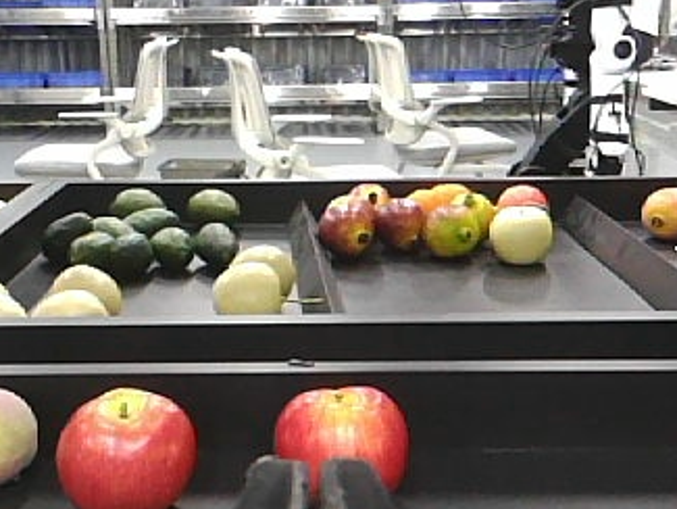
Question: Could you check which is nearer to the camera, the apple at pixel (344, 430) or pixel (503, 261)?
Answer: The apple at pixel (344, 430).

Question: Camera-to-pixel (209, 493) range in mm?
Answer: 788 mm.

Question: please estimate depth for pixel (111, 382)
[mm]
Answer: 842 mm.

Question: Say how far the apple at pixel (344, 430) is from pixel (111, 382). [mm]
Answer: 225 mm.

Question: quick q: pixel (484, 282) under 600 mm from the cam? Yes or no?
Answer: No.

